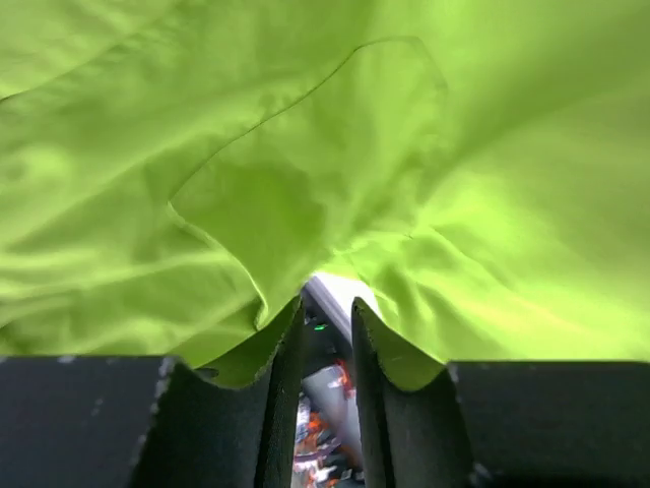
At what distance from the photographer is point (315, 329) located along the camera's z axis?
0.472 meters

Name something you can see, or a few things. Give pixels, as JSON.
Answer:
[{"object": "lime shorts", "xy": [304, 153]}]
